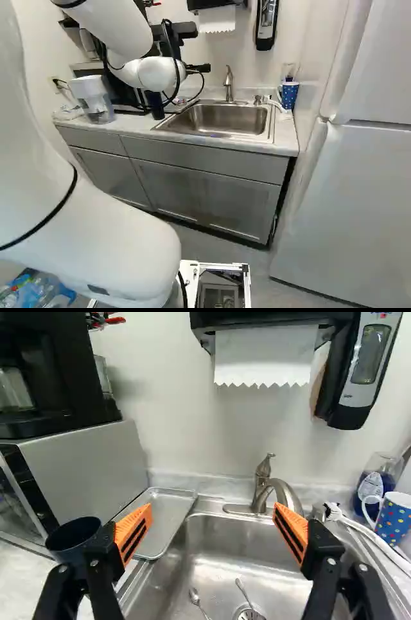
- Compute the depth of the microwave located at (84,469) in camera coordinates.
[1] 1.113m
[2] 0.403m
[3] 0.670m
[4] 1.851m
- [2]
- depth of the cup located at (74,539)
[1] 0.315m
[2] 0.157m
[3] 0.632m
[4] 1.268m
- [1]
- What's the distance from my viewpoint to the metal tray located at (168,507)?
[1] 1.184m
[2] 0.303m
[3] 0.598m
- [3]
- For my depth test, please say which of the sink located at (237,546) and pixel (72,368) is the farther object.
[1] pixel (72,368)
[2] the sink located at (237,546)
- [2]
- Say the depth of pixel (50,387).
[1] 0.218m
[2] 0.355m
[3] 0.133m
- [2]
